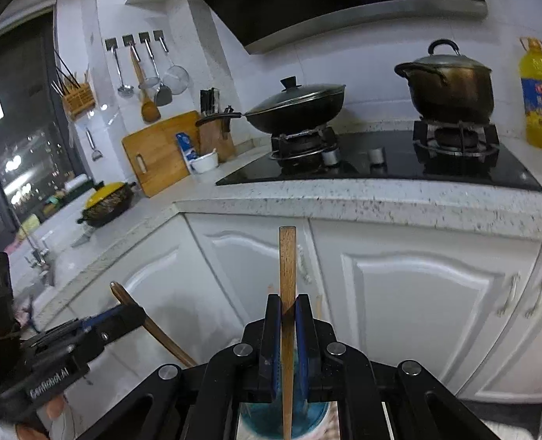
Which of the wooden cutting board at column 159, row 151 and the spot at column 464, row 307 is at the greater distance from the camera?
the wooden cutting board at column 159, row 151
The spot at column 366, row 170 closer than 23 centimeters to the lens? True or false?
false
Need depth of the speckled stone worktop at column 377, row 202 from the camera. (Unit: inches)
12.9 inches
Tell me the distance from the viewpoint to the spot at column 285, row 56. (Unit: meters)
0.820 meters
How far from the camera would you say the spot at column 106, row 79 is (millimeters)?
711 millimeters
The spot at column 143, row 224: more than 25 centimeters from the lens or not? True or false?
true
